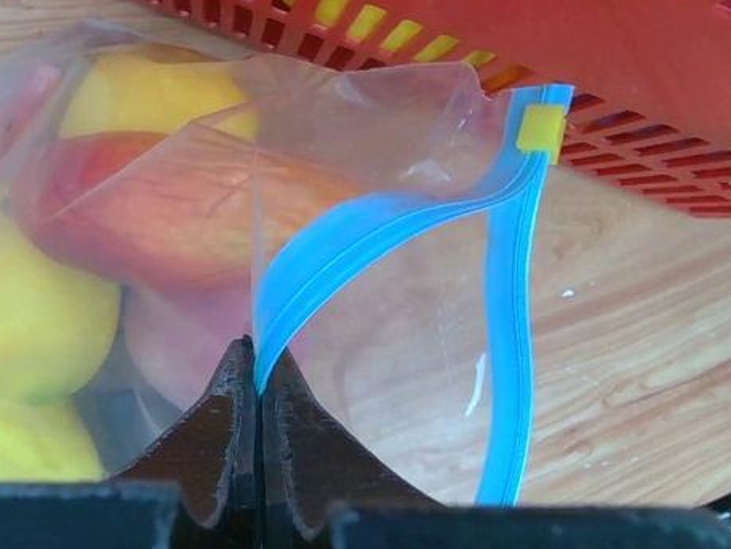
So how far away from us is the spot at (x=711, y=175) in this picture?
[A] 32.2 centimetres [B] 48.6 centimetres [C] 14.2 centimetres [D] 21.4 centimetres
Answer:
A
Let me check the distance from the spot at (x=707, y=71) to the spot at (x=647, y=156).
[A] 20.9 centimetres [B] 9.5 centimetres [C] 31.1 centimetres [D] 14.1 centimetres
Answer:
B
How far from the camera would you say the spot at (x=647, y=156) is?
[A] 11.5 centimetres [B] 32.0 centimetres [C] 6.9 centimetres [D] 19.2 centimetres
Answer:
B
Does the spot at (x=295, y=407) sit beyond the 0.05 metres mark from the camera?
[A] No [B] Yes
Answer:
B
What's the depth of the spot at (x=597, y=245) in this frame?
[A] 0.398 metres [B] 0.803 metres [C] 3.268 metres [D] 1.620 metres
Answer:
A
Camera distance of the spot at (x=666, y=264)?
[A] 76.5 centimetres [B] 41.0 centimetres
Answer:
B
